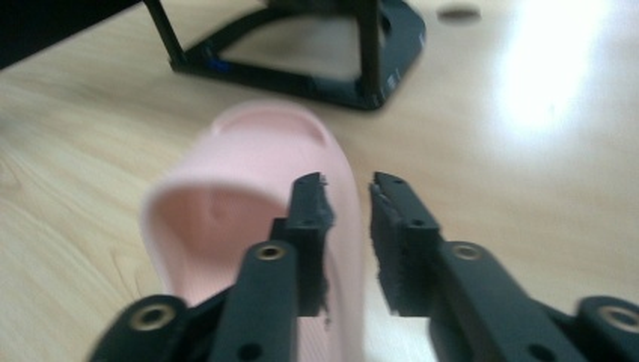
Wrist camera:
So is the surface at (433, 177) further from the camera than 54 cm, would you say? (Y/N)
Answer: N
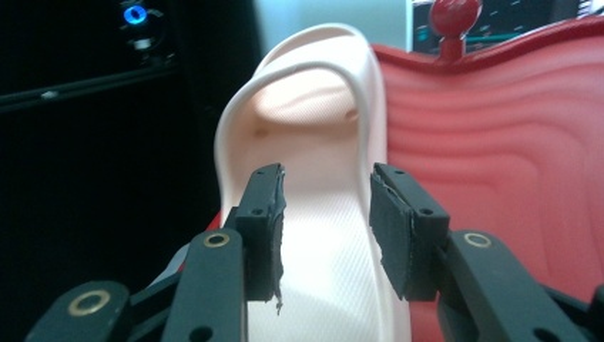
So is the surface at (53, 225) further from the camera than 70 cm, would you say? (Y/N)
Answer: Y
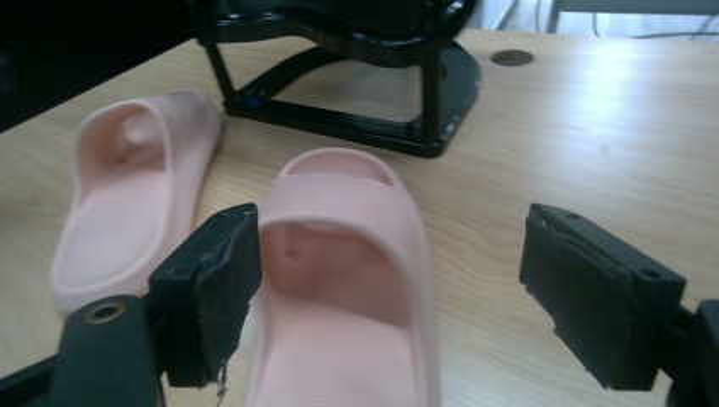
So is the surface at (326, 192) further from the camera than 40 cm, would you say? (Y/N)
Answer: N
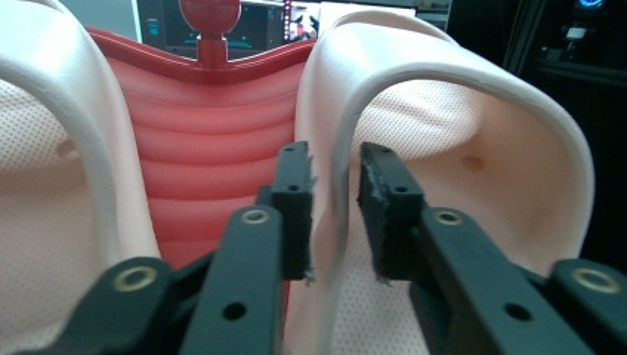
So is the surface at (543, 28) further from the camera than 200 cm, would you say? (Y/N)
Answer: N
